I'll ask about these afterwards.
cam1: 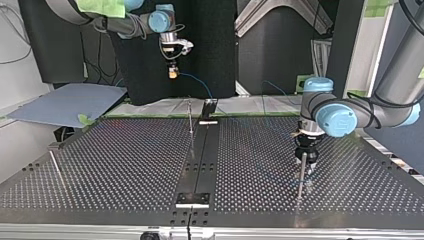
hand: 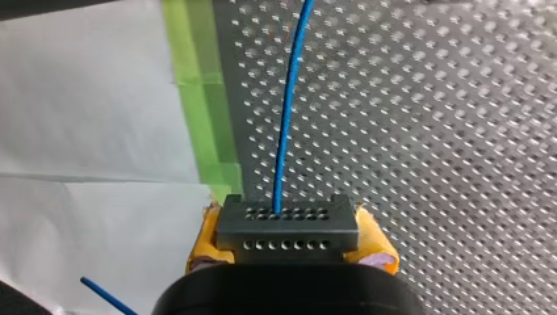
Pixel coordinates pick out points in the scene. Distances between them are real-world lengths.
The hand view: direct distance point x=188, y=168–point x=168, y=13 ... 169mm
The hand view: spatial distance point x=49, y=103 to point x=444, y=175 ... 450mm
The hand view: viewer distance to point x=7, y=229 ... 564mm
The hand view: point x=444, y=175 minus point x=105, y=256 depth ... -140mm
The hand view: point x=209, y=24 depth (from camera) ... 390mm
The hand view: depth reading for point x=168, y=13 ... 393mm
